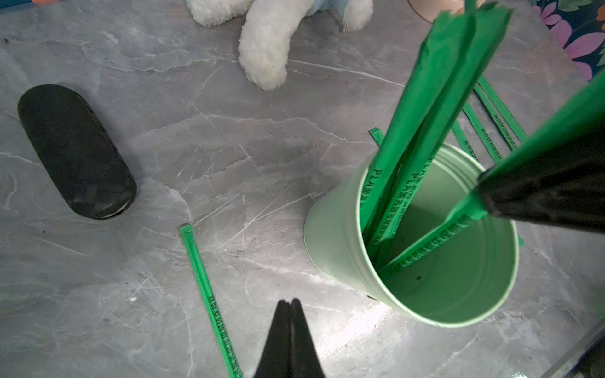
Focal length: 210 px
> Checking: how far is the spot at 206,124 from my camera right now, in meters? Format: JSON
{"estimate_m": 0.285}
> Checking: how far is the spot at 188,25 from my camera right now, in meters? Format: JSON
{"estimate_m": 0.317}
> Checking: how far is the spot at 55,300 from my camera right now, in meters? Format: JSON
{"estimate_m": 0.221}
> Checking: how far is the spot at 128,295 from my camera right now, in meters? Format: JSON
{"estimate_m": 0.230}
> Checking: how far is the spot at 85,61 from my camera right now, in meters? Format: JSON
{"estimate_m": 0.285}
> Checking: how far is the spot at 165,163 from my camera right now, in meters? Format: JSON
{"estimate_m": 0.267}
